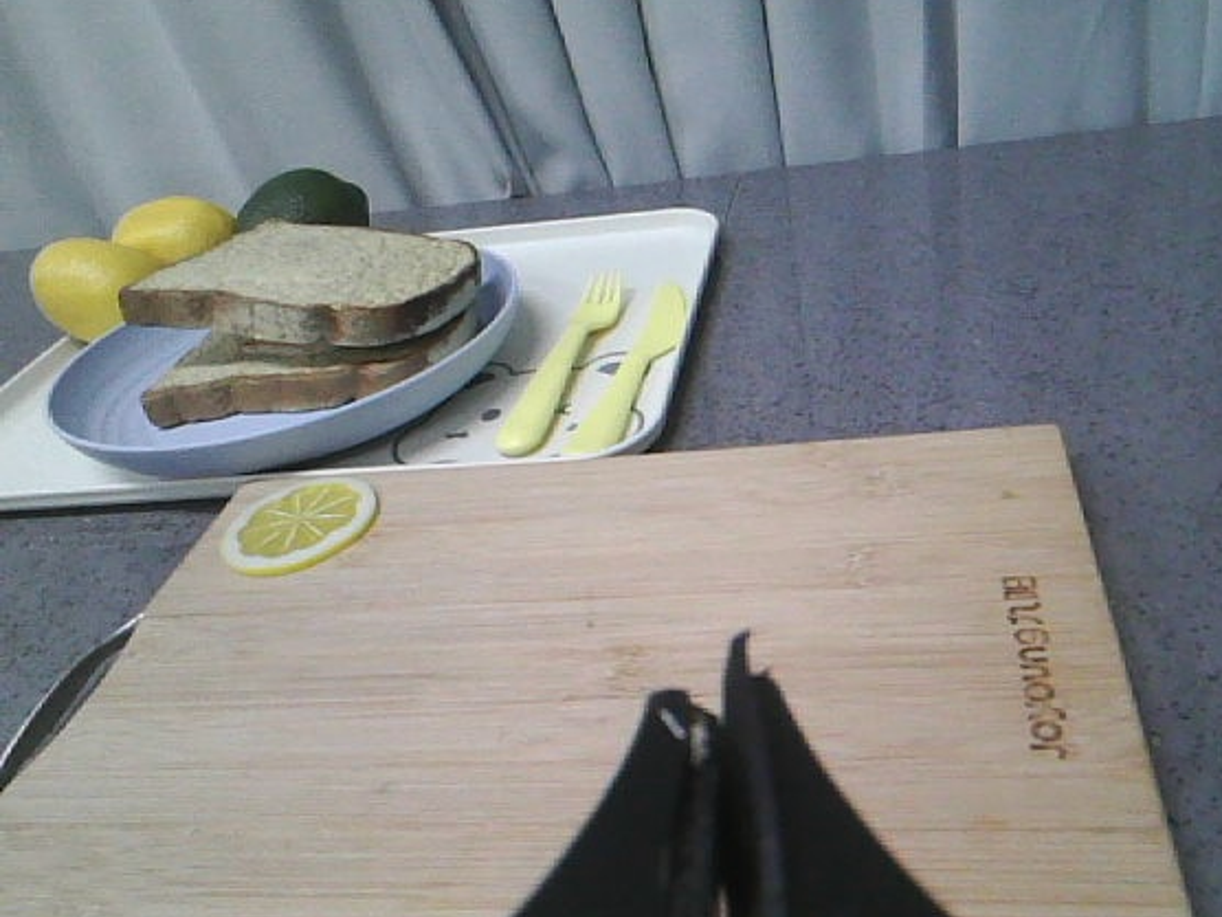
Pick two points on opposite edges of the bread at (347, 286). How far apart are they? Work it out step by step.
True size ≈ 14.9 cm
Endpoints: (152, 273), (474, 296)
Apparent size = sqrt((474 - 152)^2 + (296 - 273)^2) = 323 px
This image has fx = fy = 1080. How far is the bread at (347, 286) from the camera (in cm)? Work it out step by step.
Depth = focal length * true size / apparent size = 1080 * 14.9 / 323 = 49.8 cm
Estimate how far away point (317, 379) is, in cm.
49.3
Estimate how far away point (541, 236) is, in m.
0.664
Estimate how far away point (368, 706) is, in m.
0.333
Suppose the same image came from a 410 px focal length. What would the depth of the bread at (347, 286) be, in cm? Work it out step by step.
Depth = focal length * true size / apparent size = 410 * 14.9 / 323 = 18.9 cm
